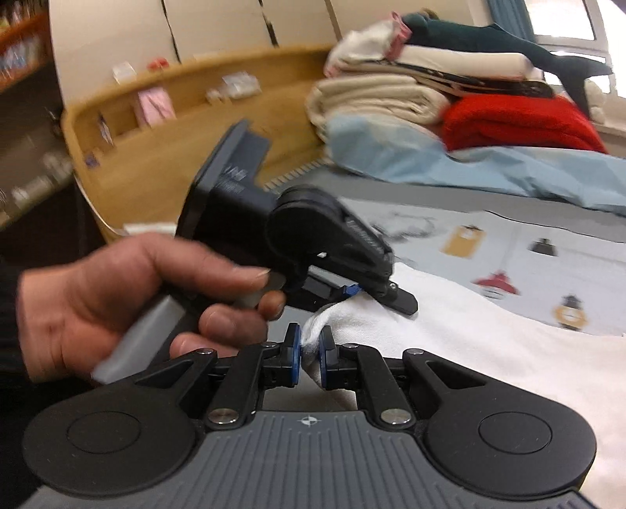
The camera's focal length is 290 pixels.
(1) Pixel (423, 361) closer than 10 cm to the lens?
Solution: Yes
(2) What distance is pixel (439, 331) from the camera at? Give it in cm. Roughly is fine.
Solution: 22 cm
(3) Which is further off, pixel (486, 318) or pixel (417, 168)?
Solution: Pixel (417, 168)
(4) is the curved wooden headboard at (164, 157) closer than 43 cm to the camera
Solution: No
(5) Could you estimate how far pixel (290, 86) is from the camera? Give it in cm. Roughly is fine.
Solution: 114 cm
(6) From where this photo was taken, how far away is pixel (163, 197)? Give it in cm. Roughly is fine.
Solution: 91 cm
